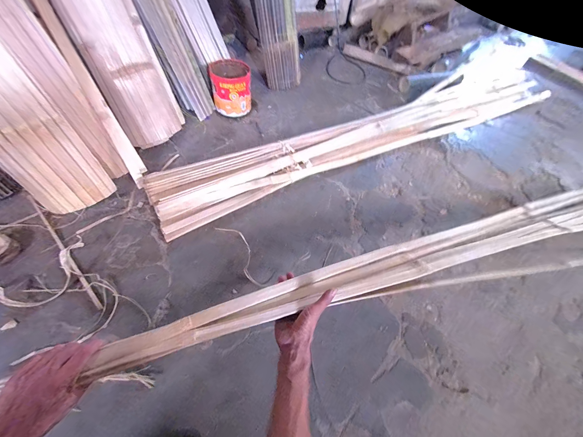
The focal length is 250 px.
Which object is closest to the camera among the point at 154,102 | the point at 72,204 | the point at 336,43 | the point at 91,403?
the point at 91,403

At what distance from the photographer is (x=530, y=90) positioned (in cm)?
133.9

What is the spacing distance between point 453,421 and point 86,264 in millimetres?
929

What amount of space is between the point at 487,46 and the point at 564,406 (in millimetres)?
1902

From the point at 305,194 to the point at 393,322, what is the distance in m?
0.452

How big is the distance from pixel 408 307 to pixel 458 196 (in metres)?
0.505

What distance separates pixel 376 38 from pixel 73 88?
1.418 m

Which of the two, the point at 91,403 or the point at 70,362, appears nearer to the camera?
the point at 70,362

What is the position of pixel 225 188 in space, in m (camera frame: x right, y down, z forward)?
(-0.202, -0.090, 0.756)

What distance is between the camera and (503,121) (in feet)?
3.934

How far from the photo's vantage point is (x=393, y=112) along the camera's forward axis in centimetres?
103.3

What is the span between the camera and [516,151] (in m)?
1.076

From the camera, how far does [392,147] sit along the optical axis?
3.275 feet

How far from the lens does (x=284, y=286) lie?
49.8 centimetres

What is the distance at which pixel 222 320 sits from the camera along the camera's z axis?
0.441 meters

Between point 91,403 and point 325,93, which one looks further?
point 325,93

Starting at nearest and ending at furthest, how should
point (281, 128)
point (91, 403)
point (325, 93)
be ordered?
point (91, 403) → point (281, 128) → point (325, 93)

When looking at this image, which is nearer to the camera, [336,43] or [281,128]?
[281,128]

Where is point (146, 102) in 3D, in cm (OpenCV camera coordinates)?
(-46.6, -37.3, 79.5)

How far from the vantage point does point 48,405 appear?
1.113 ft

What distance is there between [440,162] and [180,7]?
1.138m

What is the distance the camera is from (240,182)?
775 millimetres

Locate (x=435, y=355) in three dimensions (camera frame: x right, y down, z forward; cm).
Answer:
(35.0, 33.1, 60.1)
